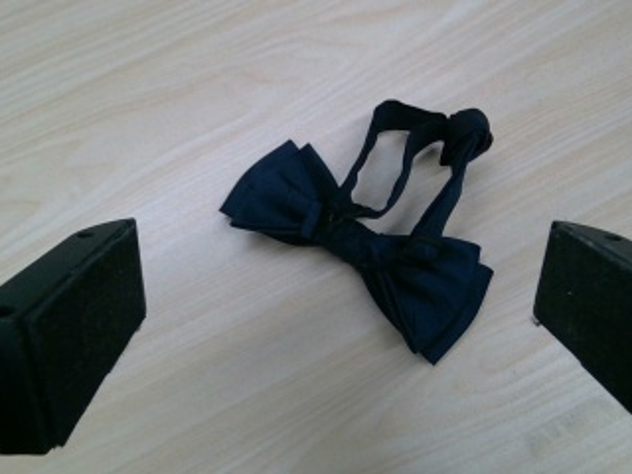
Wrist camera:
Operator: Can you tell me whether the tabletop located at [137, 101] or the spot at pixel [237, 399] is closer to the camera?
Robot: The spot at pixel [237, 399].
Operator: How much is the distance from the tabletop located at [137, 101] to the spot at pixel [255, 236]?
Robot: ~98 millimetres.
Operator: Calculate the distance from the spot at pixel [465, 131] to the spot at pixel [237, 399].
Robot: ~145 millimetres.
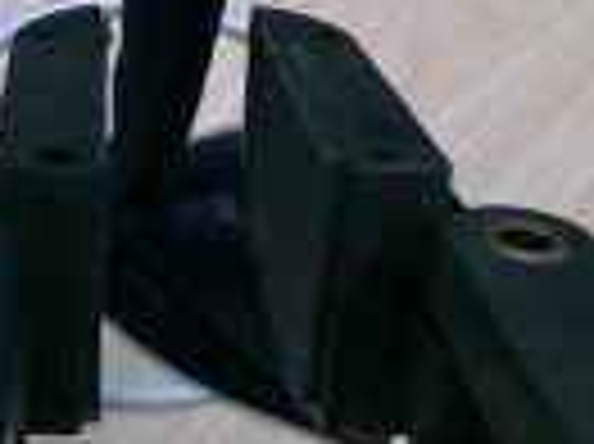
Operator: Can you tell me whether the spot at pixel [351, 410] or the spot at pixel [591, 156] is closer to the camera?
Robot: The spot at pixel [351, 410].
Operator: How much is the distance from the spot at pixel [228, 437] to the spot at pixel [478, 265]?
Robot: ~195 millimetres.
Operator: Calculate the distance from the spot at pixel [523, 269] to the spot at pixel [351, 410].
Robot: ~24 millimetres.
